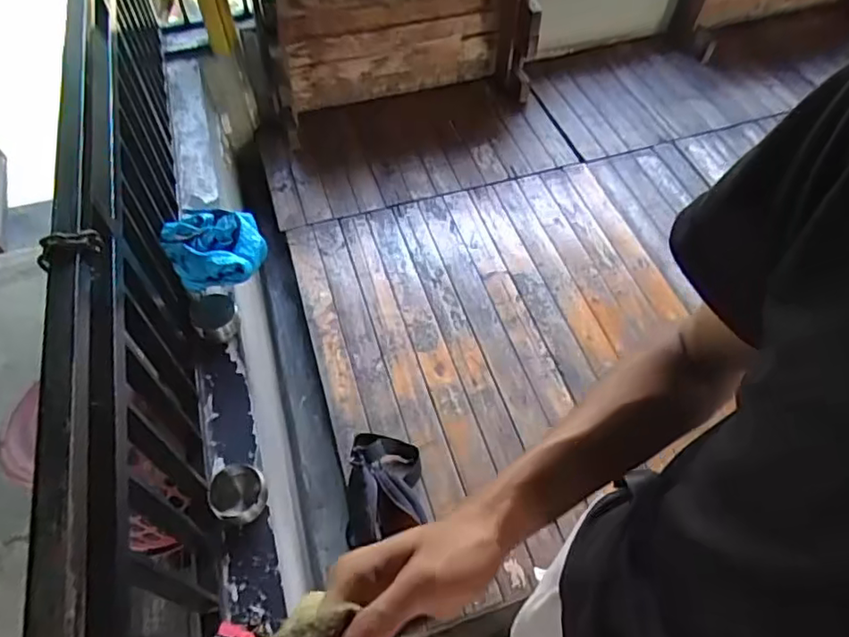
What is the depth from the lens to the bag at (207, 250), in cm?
118.8
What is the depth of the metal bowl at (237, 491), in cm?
105.3
